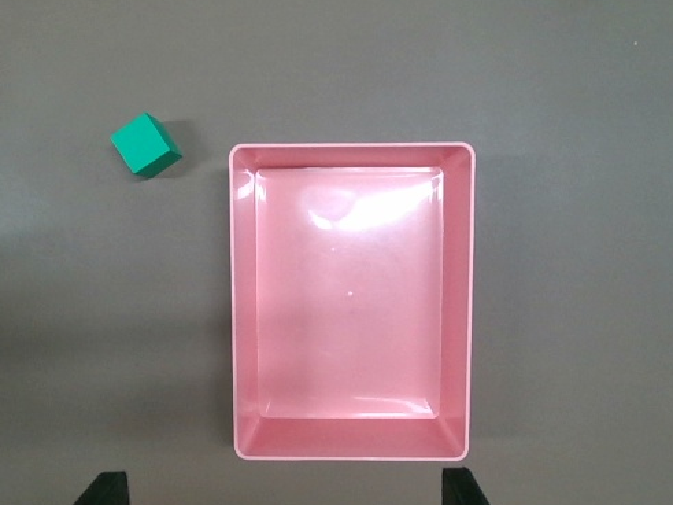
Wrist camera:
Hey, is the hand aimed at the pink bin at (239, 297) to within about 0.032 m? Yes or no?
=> no
